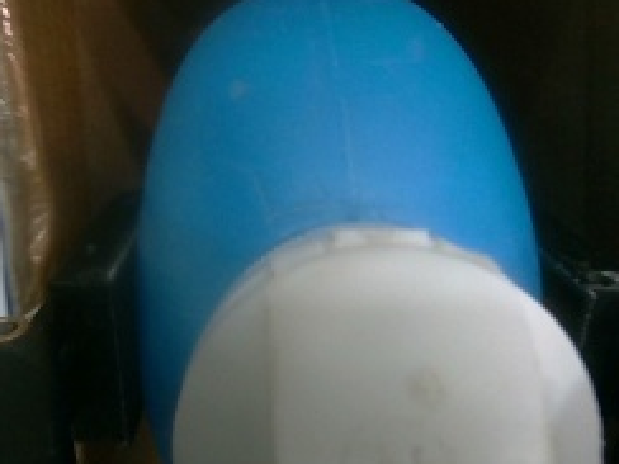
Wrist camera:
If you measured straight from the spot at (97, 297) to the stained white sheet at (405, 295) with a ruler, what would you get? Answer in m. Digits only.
not found
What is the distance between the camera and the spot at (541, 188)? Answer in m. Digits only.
0.110
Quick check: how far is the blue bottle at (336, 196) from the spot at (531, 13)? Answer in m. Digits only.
0.075
